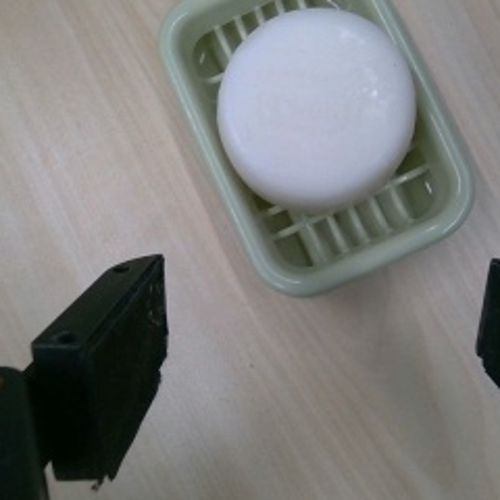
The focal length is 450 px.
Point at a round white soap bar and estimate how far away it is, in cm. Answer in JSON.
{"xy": [317, 105], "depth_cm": 14.1}
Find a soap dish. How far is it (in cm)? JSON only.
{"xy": [313, 251], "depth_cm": 17.3}
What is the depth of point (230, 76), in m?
0.146
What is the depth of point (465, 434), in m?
0.187
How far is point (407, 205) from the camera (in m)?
0.175
